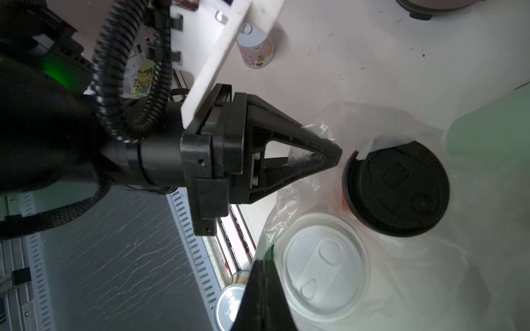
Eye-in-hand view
<question>To tow the black lid located at (396, 184) further from the centre of the photo, which side of it should the rope be tied to, right or left?</question>
<answer>Right</answer>
<question>I want to add a text label beside the black lid located at (396, 184) on its side facing the gripper. Should it go to the left or right of the black lid located at (396, 184)?</question>
<answer>Left</answer>
